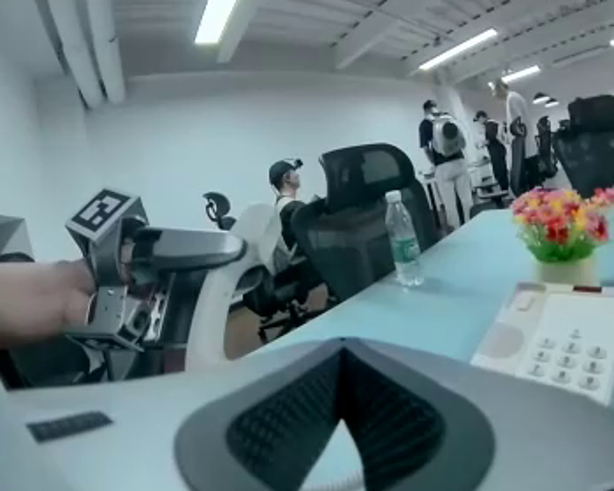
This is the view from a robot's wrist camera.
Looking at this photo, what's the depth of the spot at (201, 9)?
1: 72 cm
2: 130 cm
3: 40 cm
2: 130 cm
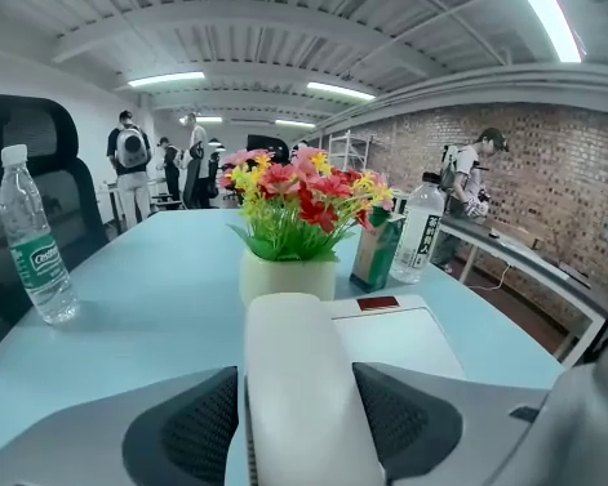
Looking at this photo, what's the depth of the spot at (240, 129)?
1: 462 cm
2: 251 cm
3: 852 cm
1: 462 cm
